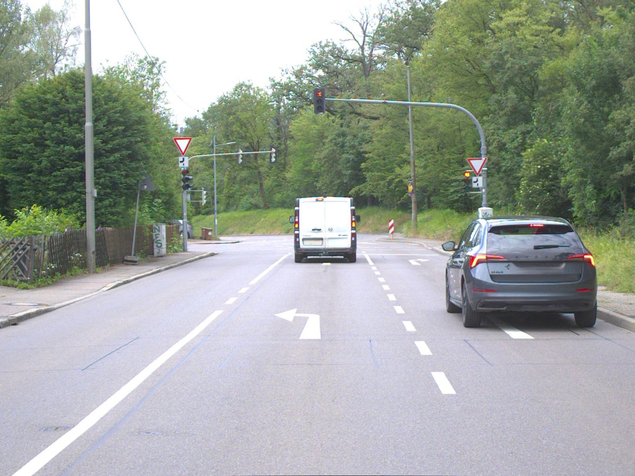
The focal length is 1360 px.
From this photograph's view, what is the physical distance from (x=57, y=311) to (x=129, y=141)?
658 inches

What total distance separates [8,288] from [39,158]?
11.5 meters

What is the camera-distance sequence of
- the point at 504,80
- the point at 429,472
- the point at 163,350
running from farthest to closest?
the point at 504,80 → the point at 163,350 → the point at 429,472

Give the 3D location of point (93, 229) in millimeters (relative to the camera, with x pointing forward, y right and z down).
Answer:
(36886, -6050, -238)

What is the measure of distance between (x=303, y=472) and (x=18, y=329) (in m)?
12.2

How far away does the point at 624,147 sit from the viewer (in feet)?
157

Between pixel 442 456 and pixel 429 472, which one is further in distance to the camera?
pixel 442 456

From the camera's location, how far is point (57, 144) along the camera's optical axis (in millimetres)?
38458

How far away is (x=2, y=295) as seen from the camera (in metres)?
25.9

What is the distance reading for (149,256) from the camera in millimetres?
42380

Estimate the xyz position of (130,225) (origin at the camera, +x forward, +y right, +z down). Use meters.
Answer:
(38.99, -5.35, -0.36)

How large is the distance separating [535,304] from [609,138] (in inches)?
1278

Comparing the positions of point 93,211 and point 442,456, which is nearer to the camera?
point 442,456

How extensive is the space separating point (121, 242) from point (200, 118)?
16974mm

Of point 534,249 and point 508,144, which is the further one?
point 508,144

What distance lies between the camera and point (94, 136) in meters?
37.8

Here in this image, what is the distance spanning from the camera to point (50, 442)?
30.3 feet

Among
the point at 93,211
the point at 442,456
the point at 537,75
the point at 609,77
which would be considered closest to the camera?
the point at 442,456

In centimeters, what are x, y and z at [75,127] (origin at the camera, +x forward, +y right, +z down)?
(3817, -677, -307)

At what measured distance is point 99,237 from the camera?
3406 centimetres

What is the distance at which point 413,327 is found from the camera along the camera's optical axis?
18195mm

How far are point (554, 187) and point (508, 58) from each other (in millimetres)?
8078

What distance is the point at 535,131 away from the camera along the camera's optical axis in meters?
60.2
